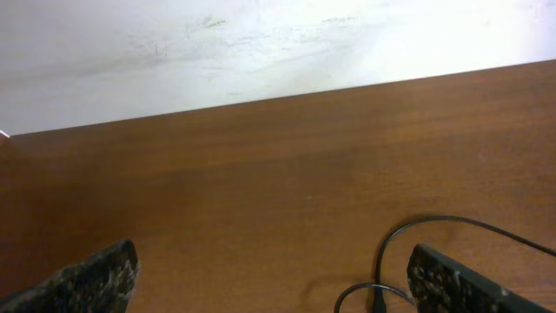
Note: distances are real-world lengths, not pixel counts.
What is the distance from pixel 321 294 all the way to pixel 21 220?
51.8 centimetres

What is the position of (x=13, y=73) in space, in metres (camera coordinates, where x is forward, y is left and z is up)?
(0.499, 0.474, 0.150)

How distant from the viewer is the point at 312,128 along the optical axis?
1.705ft

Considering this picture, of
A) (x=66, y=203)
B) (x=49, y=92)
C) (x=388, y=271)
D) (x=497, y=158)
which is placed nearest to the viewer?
(x=388, y=271)

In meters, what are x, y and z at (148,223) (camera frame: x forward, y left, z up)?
(0.446, 0.206, -0.105)

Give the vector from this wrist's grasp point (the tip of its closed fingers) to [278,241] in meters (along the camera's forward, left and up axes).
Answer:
(0.307, 0.000, -0.086)

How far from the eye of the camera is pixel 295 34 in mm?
474

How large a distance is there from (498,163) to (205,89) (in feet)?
1.698

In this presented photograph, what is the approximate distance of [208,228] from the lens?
0.428 m

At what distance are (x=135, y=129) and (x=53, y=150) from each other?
175mm

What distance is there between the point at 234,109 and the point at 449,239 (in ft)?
1.413

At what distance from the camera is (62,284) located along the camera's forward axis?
6.3 cm

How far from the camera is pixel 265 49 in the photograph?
1.621 feet

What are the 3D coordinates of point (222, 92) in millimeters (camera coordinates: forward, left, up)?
(562, 112, 129)

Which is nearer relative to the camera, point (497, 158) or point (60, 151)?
point (497, 158)

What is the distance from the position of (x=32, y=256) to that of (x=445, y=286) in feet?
1.893

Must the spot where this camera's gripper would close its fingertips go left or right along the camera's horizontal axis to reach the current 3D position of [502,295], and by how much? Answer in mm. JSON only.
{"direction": "right", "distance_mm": 51}

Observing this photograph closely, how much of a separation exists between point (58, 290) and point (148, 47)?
50.0cm

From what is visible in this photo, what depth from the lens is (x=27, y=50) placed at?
0.469 metres

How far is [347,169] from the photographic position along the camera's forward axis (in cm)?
45.9

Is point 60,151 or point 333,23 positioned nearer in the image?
point 333,23

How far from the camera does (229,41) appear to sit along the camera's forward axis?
0.477 metres

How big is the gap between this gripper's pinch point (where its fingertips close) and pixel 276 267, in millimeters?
308

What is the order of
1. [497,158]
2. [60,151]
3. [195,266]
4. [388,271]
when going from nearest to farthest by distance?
[388,271] < [195,266] < [497,158] < [60,151]

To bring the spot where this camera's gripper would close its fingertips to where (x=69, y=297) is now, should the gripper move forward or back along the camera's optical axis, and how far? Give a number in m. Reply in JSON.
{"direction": "back", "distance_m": 0.031}

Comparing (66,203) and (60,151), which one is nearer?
(66,203)

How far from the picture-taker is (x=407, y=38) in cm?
49.2
